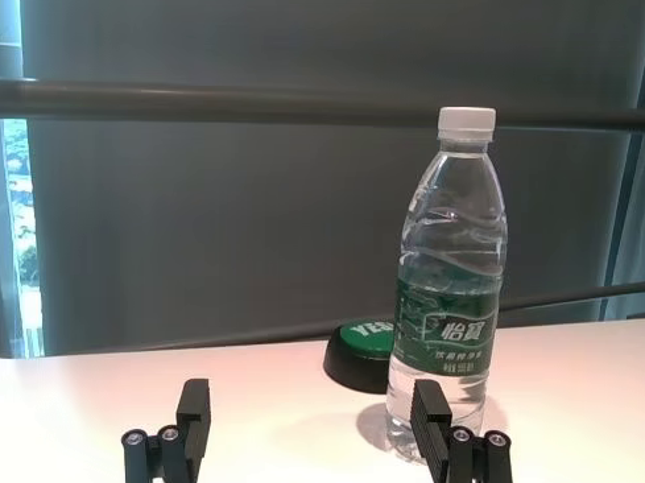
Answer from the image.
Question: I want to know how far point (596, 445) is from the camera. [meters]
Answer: 0.371 m

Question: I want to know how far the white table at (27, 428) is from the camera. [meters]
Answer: 0.341 m

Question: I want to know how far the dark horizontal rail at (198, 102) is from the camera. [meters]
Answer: 0.636 m

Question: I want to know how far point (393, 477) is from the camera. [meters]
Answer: 0.323 m

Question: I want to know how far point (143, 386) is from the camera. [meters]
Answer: 0.406 m

